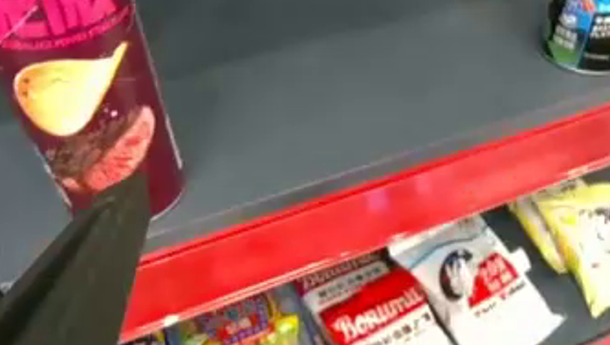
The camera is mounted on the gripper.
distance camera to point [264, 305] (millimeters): 708
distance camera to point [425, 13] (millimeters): 451
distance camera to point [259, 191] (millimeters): 322
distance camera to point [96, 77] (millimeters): 255
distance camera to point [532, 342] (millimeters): 680
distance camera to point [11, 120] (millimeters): 391
